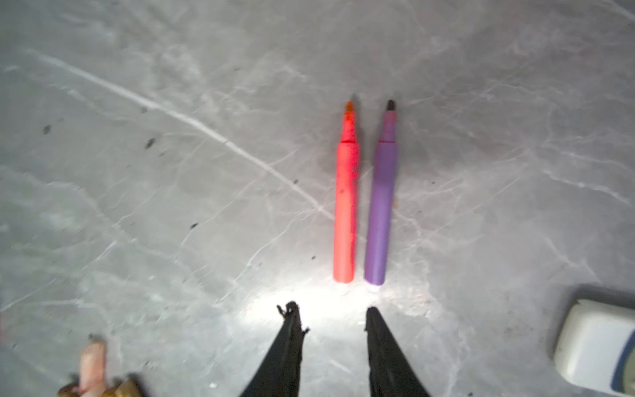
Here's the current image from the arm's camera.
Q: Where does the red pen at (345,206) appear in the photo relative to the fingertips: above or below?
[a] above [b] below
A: a
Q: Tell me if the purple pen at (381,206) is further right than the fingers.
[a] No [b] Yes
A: b
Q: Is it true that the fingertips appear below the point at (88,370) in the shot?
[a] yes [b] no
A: b
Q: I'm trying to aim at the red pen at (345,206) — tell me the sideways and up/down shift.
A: right: 1.1 cm; up: 1.3 cm
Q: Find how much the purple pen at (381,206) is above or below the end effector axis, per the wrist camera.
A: up: 1.4 cm
